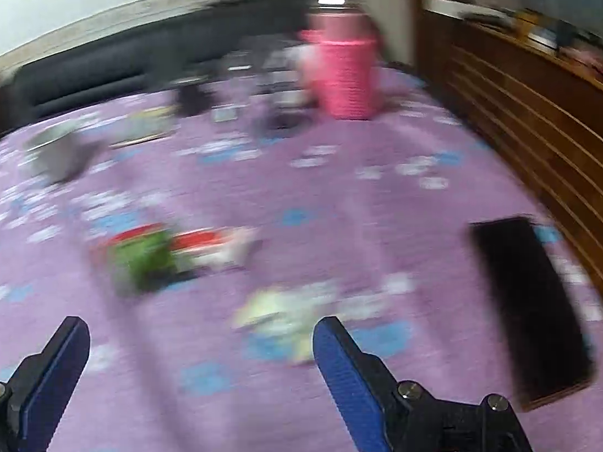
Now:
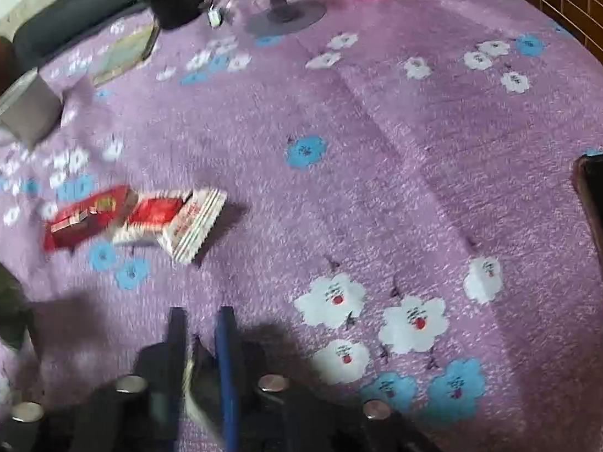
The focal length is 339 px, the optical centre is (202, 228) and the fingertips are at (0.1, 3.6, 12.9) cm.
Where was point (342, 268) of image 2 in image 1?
[320, 278]
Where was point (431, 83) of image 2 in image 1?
[378, 182]
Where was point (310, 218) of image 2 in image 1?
[298, 253]
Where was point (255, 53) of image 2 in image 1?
[259, 149]
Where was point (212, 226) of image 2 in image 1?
[238, 252]
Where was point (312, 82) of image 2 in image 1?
[301, 175]
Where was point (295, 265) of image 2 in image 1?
[290, 277]
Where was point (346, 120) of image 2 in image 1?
[322, 200]
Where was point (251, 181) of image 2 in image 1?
[259, 231]
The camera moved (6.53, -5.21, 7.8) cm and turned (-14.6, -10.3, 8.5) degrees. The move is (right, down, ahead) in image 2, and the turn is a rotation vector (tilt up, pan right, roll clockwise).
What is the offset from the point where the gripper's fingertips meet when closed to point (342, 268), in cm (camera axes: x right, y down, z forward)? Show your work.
Same point in image 1: (320, 278)
Lens distortion: small
Without the rotation = (320, 278) rotated by (14.6, 10.3, -8.5) degrees = (394, 167)
Parallax in y = 167 - 268 = -101 px
Pixels from centre = 167 - 228 = -61 px
Depth = (focal length * move down - pixels from centre * move ahead) / parallax = (339 * (-5.21) - (-61) * 7.8) / (-101) = (-1766.19 - (-475.8)) / (-101) = -1290.39 / (-101) = 12.8 cm
Right of the camera ≈ 5.7 cm
Down from the camera ≈ 1.6 cm
Offset = (right, down, depth) - fingertips = (5.7, 1.6, 12.8) - (0.1, 3.6, 12.9) = (5.6, -2.0, -0.1) cm
Between the fingers? no
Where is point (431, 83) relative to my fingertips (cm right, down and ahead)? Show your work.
Same point in image 1: (378, 182)
Lens distortion: too large to triangulate
Depth by eye ≈ 15.1 cm
Right of the camera ≈ 13.4 cm
Down from the camera ≈ -8.5 cm
Offset = (right, down, depth) - fingertips = (13.4, -8.5, 15.1) - (0.1, 3.6, 12.9) = (13.3, -12.1, 2.2) cm
Between the fingers? no
